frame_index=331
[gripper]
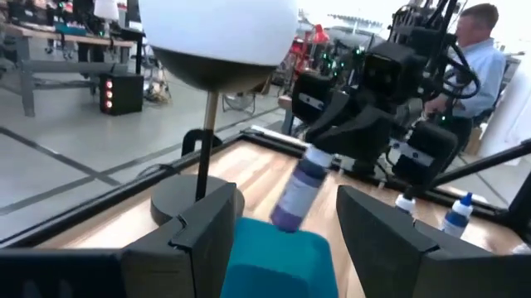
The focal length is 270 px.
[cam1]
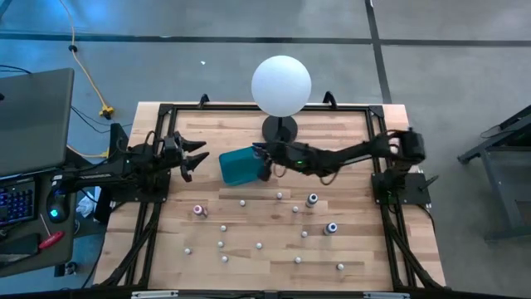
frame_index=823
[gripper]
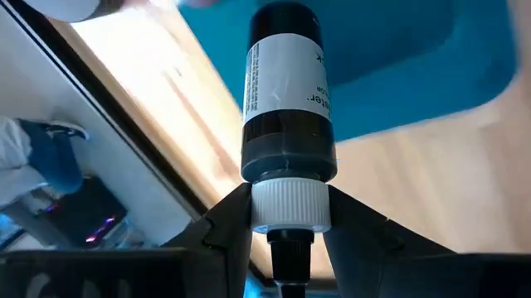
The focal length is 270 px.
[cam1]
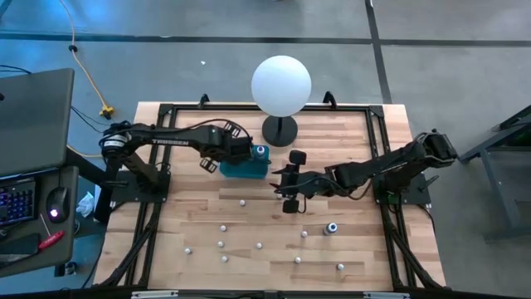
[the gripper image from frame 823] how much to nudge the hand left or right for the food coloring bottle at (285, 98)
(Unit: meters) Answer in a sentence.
The off-center distance of the food coloring bottle at (285, 98) from the gripper centerline is 0.004 m left.
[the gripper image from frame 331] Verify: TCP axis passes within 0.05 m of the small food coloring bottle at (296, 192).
No
